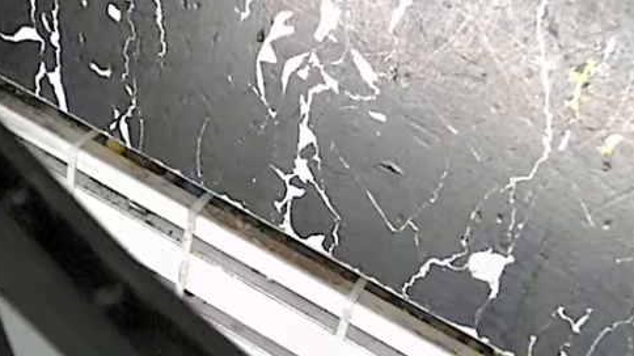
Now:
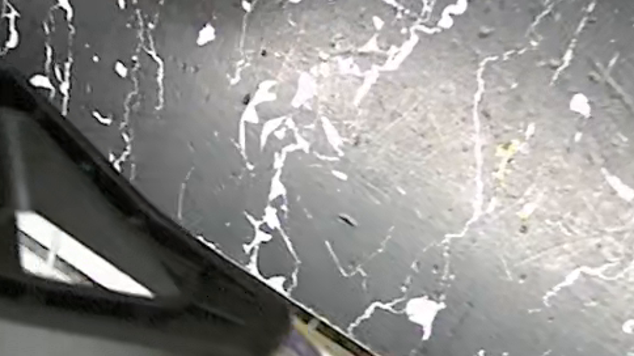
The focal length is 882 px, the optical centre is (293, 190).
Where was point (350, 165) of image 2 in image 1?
[389, 104]
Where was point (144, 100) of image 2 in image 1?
[144, 46]
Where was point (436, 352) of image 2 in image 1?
[506, 312]
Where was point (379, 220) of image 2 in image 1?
[428, 166]
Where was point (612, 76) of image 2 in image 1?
out of view
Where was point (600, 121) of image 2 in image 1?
out of view
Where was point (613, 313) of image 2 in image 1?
out of view
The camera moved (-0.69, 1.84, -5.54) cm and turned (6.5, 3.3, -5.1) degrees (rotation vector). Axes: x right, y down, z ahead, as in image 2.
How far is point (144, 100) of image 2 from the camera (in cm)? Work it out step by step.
Same point in image 1: (144, 46)
Lens distortion: small, but non-square pixels can throw off triangulation
Estimated depth ≈ 39.6 cm
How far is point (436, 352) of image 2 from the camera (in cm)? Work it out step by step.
Same point in image 1: (506, 312)
Lens distortion: small, but non-square pixels can throw off triangulation
Estimated depth ≈ 36.6 cm
